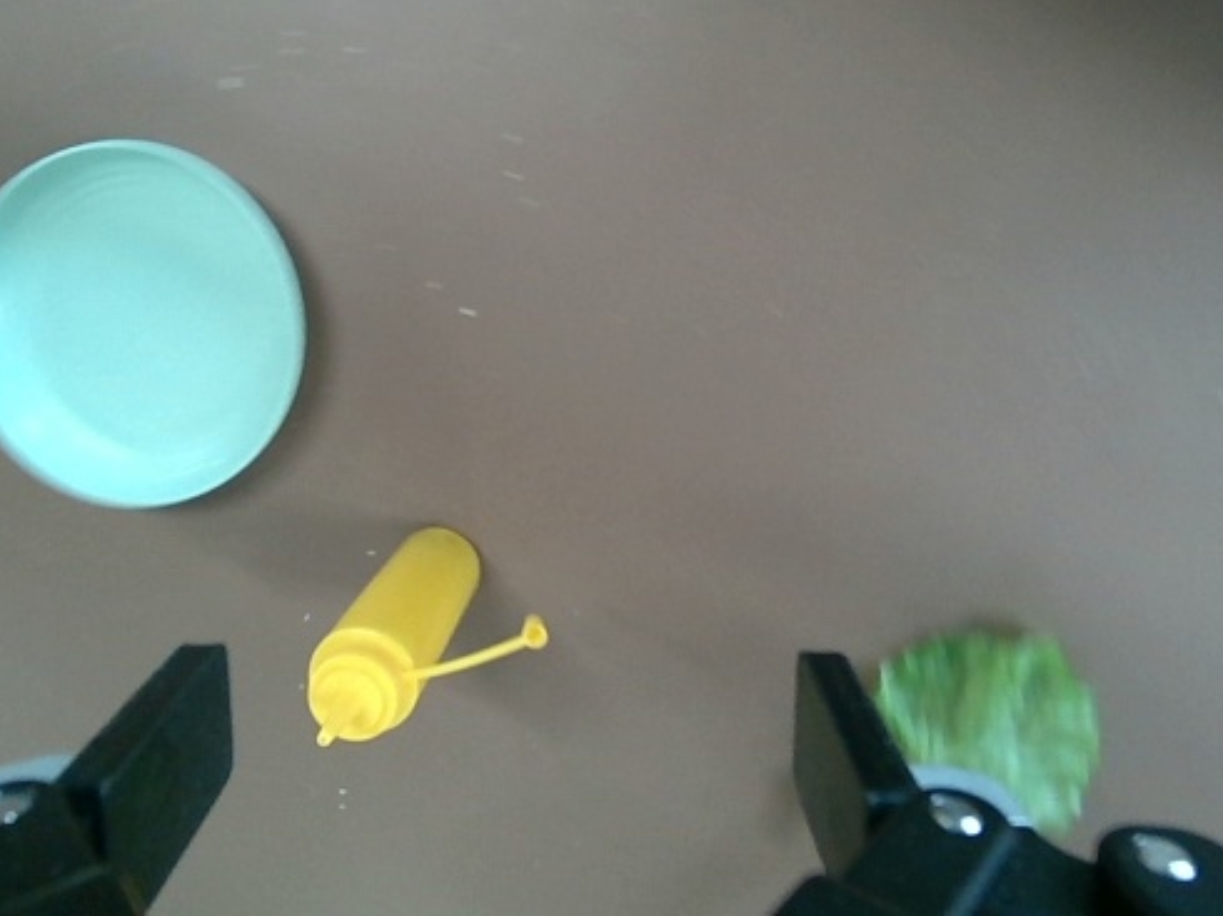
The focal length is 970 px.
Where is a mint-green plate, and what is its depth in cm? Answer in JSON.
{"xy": [126, 293], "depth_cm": 54.0}
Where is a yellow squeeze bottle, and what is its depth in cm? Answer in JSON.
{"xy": [375, 660], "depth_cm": 39.6}
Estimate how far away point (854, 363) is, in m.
0.506
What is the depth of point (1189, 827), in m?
0.520
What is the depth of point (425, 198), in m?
0.520
